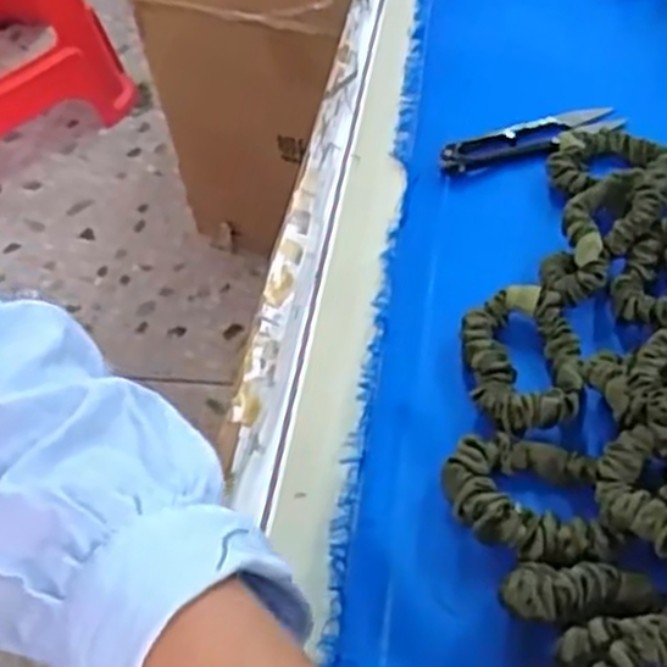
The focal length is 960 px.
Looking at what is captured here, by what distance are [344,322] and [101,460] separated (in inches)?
5.66

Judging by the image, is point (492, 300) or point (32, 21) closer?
point (492, 300)

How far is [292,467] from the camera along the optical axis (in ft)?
1.264

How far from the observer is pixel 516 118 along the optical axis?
48.9 centimetres

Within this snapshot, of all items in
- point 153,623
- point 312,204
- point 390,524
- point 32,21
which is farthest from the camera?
point 32,21

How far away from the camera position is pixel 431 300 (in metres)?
0.421

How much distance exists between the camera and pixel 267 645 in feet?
0.840

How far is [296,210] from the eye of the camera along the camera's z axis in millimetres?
479

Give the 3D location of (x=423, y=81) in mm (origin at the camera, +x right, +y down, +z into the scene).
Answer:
(50, -141, 526)

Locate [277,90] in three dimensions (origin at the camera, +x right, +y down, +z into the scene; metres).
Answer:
(-0.066, -0.290, 1.149)

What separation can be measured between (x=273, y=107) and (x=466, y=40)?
2.172 ft

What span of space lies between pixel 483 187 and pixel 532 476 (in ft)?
0.535

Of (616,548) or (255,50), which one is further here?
(255,50)

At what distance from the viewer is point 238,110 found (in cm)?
121.3

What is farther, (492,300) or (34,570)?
(492,300)

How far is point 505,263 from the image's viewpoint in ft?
1.415

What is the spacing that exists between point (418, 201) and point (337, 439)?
14.0cm

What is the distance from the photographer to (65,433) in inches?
12.00

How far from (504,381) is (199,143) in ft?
3.209

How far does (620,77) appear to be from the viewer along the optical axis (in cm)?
52.5

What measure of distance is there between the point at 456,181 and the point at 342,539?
19.6 centimetres

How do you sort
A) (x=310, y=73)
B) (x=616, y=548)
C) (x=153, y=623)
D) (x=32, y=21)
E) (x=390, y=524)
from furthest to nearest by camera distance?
(x=32, y=21)
(x=310, y=73)
(x=390, y=524)
(x=616, y=548)
(x=153, y=623)

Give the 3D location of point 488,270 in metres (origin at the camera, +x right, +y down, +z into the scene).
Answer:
(0.070, -0.029, 0.429)
